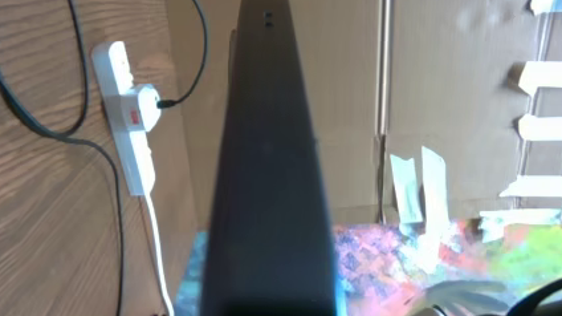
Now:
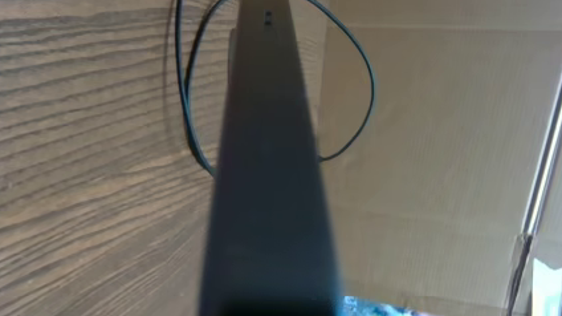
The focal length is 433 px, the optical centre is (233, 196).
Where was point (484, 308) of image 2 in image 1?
[360, 208]
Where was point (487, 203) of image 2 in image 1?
[343, 114]
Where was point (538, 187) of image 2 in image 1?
[382, 90]
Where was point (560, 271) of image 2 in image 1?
[411, 160]
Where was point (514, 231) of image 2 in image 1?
[370, 134]
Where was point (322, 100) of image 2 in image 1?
[173, 43]
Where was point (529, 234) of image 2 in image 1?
[382, 133]
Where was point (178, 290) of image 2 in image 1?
[46, 267]
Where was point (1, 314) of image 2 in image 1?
out of view
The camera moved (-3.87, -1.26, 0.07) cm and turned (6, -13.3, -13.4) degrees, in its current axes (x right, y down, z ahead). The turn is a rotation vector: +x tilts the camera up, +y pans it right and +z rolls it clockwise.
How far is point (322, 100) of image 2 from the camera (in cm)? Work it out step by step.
Same point in image 1: (173, 43)
Lens distortion: small
With the camera's turn undone = (173, 43) rotated by (-6, 13.3, 13.4) degrees = (304, 94)
Shift in x = 304 - 322 = -18 px
Pixels from centre = 304 - 233 = 71 px
Depth = (focal length × move right - pixels from centre × move ahead) / shift = (433 × (-3.87) - 71 × 0.07) / (-18) = (-1675.71 - 4.97) / (-18) = -1680.68 / (-18) = 93.4 cm
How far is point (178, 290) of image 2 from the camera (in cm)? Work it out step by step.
Same point in image 1: (46, 267)
Lens distortion: small
With the camera's turn undone = (46, 267) rotated by (-6, 13.3, 13.4) degrees = (138, 275)
Shift in x = 138 - 178 = -40 px
Pixels from centre = 138 - 233 = -95 px
Depth = (focal length × move right - pixels from centre × move ahead) / shift = (433 × (-3.87) - (-95) × 0.07) / (-40) = (-1675.71 - (-6.65)) / (-40) = -1669.06 / (-40) = 41.7 cm
